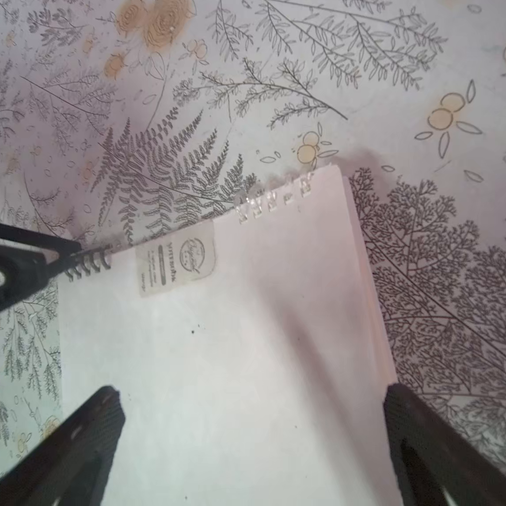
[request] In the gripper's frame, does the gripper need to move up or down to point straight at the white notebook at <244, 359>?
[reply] down
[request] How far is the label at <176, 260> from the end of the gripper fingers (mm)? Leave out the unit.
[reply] 107
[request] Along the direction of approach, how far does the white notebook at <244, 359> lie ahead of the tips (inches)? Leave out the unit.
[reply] 2
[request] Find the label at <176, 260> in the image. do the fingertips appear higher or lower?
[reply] Lower
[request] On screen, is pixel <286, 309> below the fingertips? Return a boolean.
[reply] False
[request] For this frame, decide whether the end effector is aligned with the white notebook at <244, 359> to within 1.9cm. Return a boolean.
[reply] False
